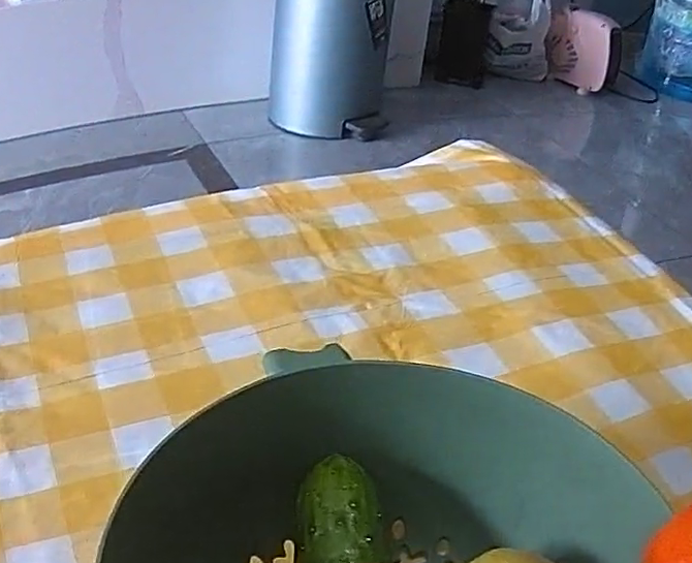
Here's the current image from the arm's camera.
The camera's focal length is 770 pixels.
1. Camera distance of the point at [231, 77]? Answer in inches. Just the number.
67.3
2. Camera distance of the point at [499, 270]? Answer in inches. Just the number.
19.7
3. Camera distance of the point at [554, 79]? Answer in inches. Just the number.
84.1
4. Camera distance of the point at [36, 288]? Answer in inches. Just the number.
17.6
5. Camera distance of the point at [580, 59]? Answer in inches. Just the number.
81.1
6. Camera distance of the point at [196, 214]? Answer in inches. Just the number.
20.8
